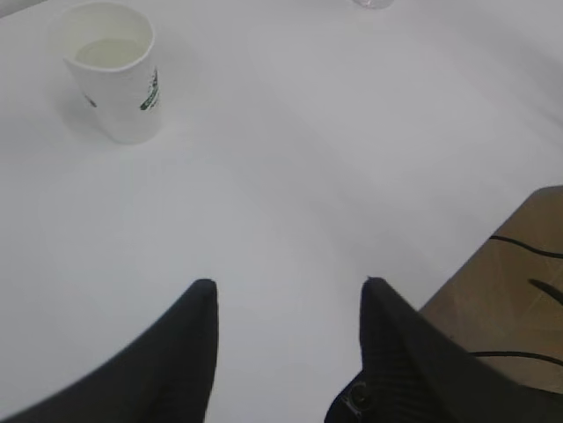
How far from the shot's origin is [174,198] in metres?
0.427

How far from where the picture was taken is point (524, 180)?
18.67 inches

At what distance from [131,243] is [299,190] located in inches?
6.69

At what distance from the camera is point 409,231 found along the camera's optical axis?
1.412ft

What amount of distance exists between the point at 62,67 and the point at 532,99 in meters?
0.563

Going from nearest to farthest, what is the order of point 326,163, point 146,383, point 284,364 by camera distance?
point 146,383, point 284,364, point 326,163

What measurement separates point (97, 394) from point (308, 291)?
0.331 m

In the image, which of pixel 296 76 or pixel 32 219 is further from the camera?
pixel 296 76

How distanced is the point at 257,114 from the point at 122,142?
0.148 m

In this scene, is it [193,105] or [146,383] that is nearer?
[146,383]

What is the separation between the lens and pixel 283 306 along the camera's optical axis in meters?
0.382

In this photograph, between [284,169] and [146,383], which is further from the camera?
[284,169]

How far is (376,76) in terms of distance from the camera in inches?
21.11

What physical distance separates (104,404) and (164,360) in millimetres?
13

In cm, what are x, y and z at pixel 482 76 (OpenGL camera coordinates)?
(25.4, 15.3, -55.2)

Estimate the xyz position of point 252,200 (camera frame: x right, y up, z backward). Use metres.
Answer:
(-0.029, -0.003, -0.433)

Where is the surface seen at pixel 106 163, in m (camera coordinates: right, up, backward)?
(-0.177, 0.034, -0.441)

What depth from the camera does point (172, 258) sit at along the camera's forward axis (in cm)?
39.6

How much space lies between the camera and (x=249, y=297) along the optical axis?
0.383 metres

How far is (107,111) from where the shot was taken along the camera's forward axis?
410 mm

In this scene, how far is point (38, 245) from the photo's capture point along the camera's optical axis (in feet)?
1.286

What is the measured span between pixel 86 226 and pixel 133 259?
2.26 inches

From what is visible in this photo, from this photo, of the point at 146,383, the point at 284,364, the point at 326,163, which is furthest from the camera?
the point at 326,163
